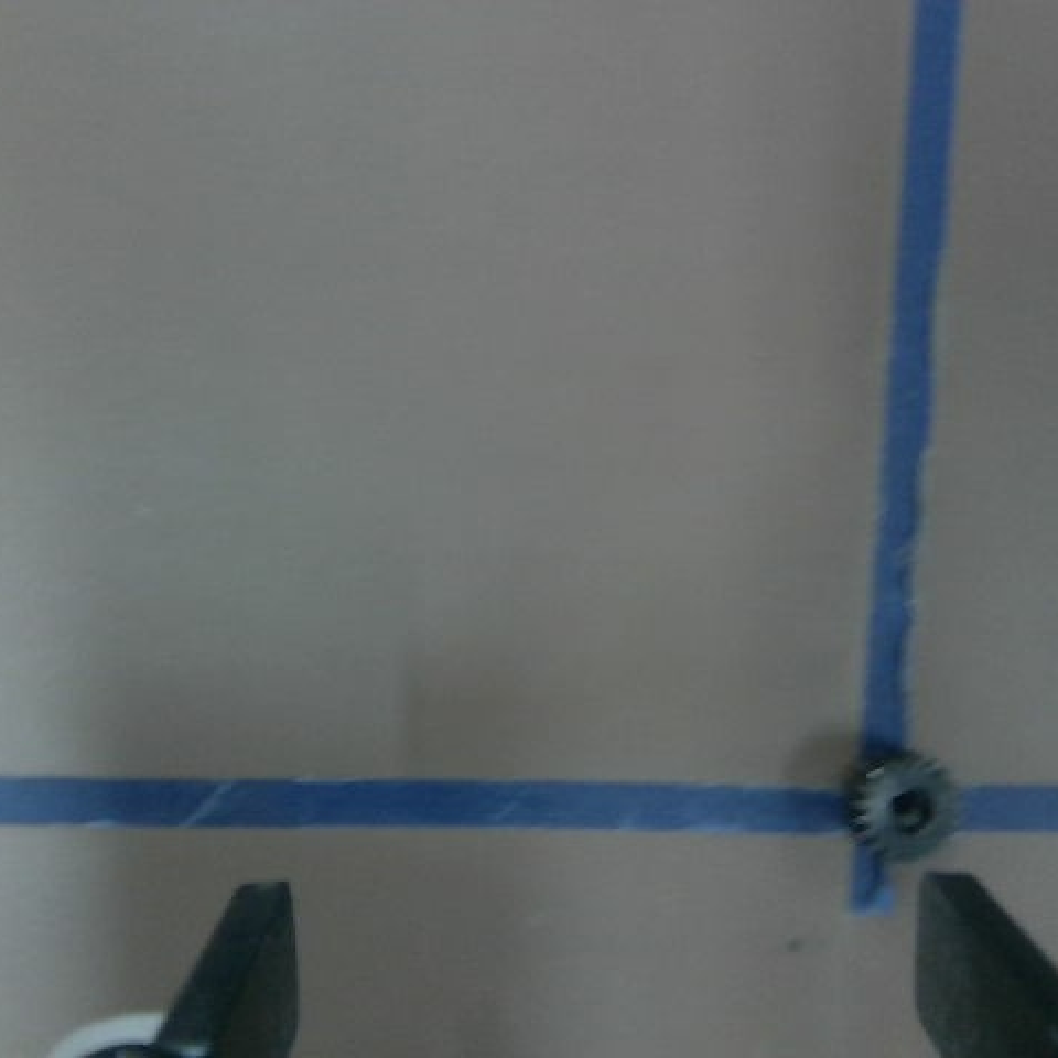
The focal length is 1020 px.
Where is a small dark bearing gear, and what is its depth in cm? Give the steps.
Position in the image: (902, 799)
Edge pixels: (849, 806), (957, 806)
Size in pixels = 957 - 849 = 108 px
Physical size ≈ 2.2 cm
Distance = focal length · physical size / size in pixels = 1020 · 2.2 / 108 = 20.8 cm
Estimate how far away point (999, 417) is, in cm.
20.9
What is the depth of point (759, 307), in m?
0.207
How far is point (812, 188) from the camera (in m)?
0.205
